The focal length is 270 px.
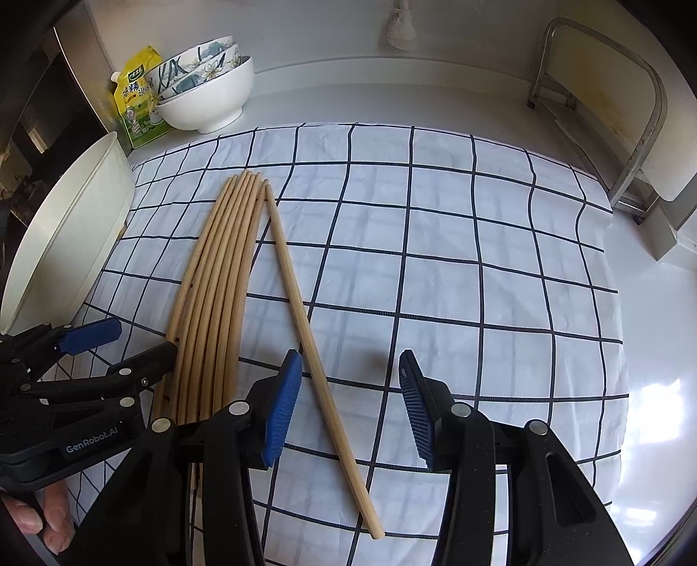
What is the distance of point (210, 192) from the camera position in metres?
0.201

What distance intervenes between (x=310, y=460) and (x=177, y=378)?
91mm

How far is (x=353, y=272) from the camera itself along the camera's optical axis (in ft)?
0.506

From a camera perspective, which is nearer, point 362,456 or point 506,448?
point 506,448

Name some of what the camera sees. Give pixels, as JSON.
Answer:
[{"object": "metal rack", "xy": [610, 122]}]

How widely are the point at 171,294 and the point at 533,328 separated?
23.6 cm

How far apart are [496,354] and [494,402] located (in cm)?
2.6

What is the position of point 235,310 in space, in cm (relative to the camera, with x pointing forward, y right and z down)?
(14.6, -6.7, 0.8)

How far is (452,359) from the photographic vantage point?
5.02 inches

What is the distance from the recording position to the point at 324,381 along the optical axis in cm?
12.9

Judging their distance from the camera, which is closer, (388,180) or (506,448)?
(506,448)

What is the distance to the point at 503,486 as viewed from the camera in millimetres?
95

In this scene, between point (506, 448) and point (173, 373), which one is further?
point (173, 373)

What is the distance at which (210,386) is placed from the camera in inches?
5.07

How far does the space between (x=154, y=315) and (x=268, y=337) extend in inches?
3.80

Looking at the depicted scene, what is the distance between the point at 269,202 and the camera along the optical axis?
0.183 metres

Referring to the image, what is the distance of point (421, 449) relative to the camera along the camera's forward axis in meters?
0.077

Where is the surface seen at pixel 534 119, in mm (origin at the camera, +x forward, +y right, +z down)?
(232, 242, -234)
